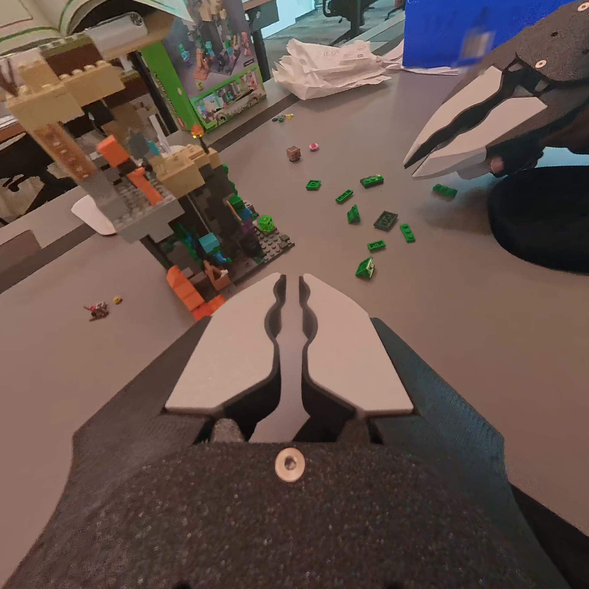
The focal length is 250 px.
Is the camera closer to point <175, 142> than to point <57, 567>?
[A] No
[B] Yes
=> A
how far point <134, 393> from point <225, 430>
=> 1 in.
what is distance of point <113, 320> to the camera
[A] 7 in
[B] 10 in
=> B
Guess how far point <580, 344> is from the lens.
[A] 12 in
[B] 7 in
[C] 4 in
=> B
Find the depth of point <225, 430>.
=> 2 in.
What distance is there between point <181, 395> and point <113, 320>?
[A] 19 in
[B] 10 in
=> B
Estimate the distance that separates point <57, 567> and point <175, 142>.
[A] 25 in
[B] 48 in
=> A
